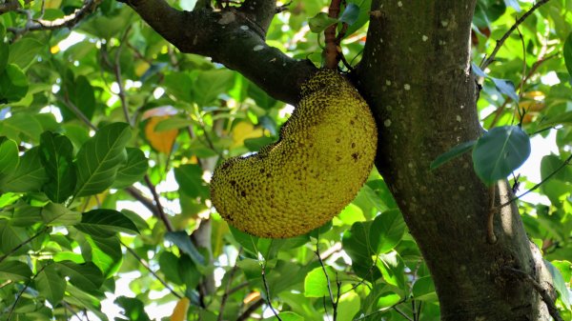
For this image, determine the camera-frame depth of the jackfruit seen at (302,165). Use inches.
Around 68.9 in.

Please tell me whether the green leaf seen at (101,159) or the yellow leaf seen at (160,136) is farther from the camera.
The yellow leaf.

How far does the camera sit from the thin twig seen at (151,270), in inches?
Around 102.5 in.

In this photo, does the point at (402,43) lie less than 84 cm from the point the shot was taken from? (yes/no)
No.

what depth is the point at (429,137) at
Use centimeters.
Around 173.1 cm.

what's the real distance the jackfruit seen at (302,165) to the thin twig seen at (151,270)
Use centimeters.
Around 94.5 cm.

